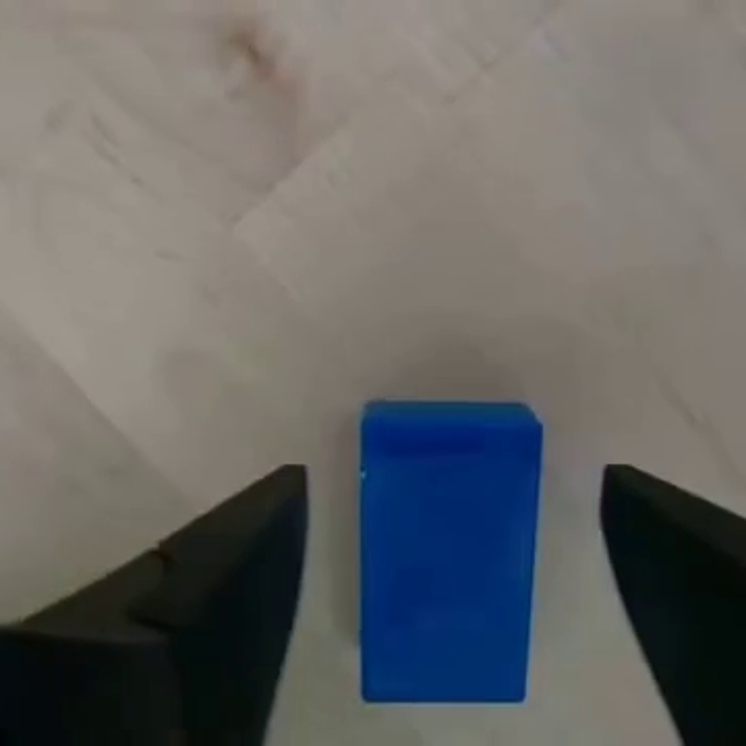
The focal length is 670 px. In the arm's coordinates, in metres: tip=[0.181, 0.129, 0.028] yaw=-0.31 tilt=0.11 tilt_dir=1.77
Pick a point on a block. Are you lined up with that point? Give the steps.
Block: pixel (452, 452)
Where the gripper would land: (450, 441)
Error right in the picture ≈ 0.001 m
Error up in the picture ≈ -0.002 m
Picture right, in the arm's axes = (cos(yaw), sin(yaw)) = (cos(-0.31), sin(-0.31)) = (0.952, -0.305)
Picture up, in the arm's axes = (-sin(yaw), cos(yaw)) = (0.305, 0.952)
Move = error right × picture right + error up × picture up = 0.001 × (0.952, -0.305) + (-0.002) × (0.305, 0.952) = (0.000, -0.002) m
New position = tip + move = (0.181, 0.129) + (0.000, -0.002) = (0.181, 0.127) m
Length of the move = √(0.000² + (-0.002)²) = 0.002 m
Lined up (within 0.02 m)? 0.002 < 0.02, so yes
